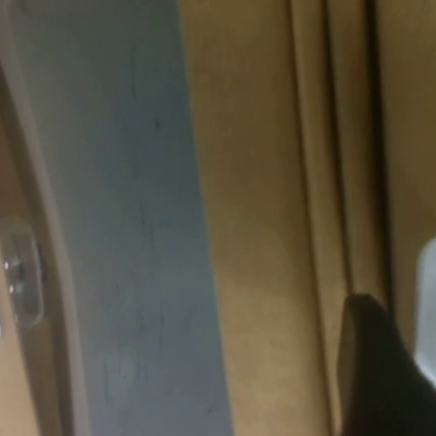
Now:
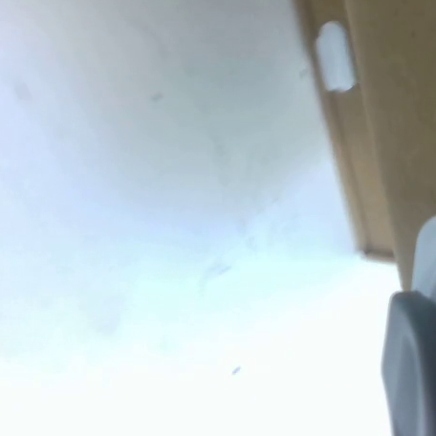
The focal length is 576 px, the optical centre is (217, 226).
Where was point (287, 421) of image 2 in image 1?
out of view
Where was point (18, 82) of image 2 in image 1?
out of view
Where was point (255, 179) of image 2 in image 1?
out of view
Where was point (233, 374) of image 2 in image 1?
out of view
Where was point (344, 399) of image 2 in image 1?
out of view
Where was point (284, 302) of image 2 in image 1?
out of view
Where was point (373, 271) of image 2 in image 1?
out of view
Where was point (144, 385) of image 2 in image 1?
out of view
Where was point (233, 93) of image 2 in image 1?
out of view
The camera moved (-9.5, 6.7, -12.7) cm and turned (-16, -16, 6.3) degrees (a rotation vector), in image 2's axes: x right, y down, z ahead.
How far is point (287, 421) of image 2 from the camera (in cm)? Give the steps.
In image 1: out of view, so can't triangulate
Estimated depth ≈ 34.6 cm
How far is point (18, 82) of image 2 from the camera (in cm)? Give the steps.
In image 1: out of view, so can't triangulate
Estimated depth ≈ 21.4 cm
